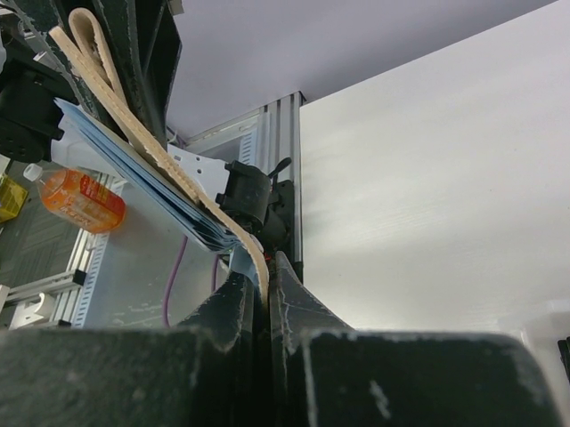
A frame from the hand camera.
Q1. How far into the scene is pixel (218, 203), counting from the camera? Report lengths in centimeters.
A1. About 46.2 cm.

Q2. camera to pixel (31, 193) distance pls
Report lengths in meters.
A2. About 3.202 m.

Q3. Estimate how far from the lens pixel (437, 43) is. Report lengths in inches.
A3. About 26.0 in.

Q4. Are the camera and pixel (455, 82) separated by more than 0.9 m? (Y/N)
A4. N.

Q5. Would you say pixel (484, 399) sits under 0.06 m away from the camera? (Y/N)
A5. Y.

